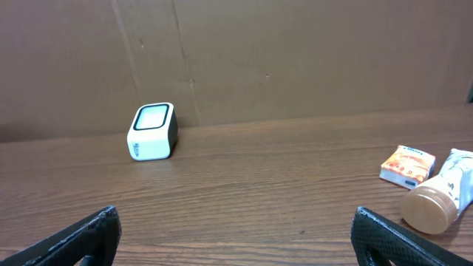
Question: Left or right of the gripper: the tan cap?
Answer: Right, that's it.

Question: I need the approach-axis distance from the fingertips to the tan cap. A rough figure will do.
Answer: 14 cm more.

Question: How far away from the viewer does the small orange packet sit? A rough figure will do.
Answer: The camera is 35 cm from the small orange packet.

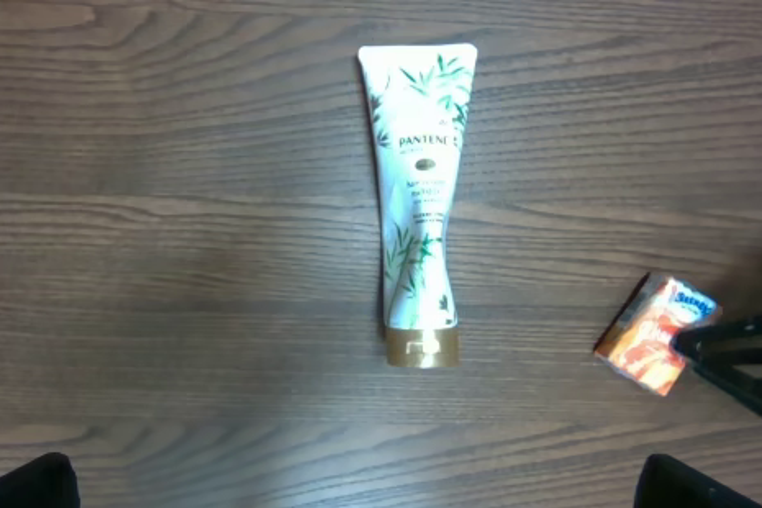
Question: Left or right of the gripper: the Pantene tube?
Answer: Right, that's it.

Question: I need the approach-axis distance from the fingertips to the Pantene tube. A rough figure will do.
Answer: 26 cm more.

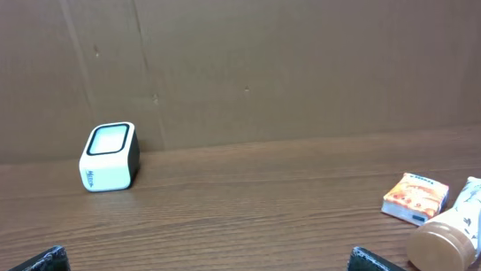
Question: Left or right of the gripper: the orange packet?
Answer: Right, that's it.

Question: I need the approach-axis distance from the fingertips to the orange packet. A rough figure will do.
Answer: 23 cm more.

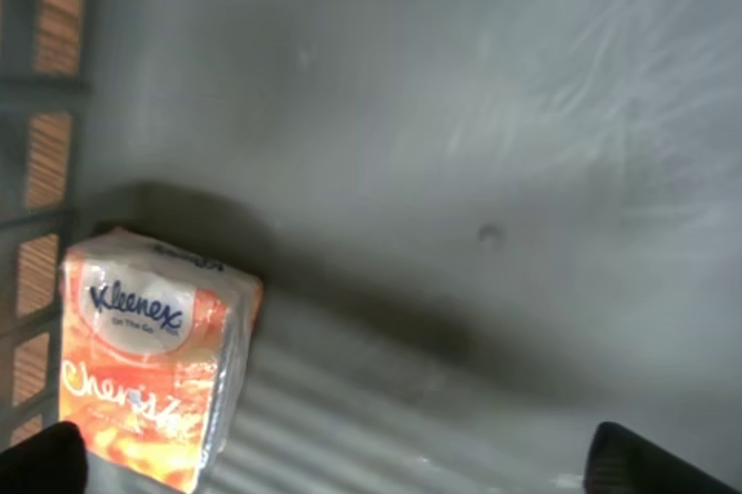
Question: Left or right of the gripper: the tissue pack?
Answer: Left, that's it.

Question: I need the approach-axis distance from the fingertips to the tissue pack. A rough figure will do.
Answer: 5 cm more.

